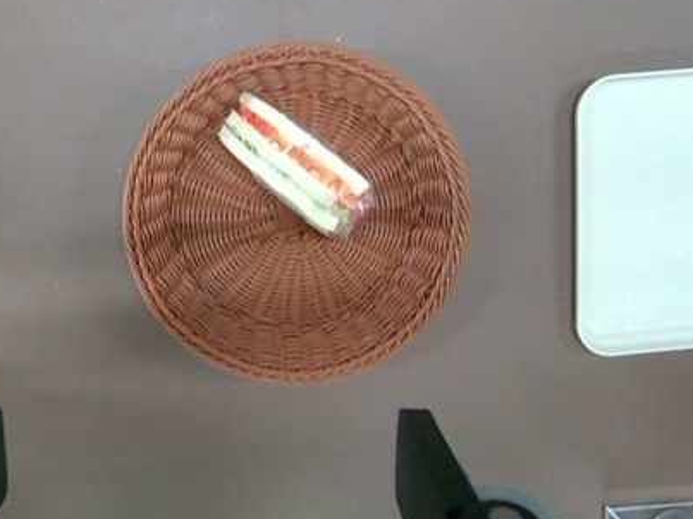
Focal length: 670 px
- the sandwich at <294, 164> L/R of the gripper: right
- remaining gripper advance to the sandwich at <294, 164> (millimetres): 355
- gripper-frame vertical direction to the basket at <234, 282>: down
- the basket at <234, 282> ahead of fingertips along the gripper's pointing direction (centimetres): 43.9
